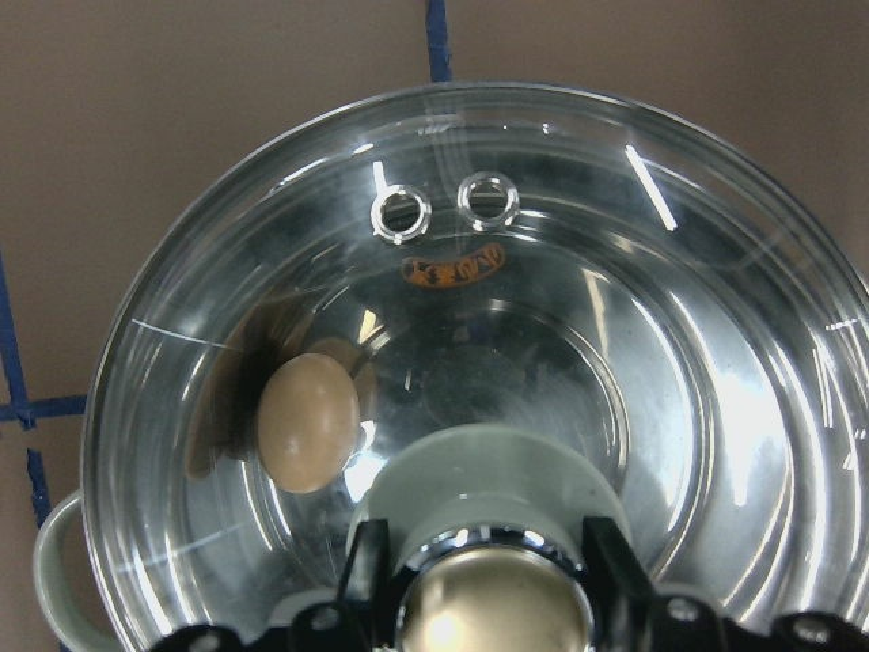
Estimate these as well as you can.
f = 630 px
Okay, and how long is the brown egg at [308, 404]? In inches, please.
That's around 2.2 in.
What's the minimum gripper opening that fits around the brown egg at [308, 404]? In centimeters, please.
It's about 4.1 cm across.
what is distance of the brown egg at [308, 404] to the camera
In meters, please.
It's 0.252 m away.
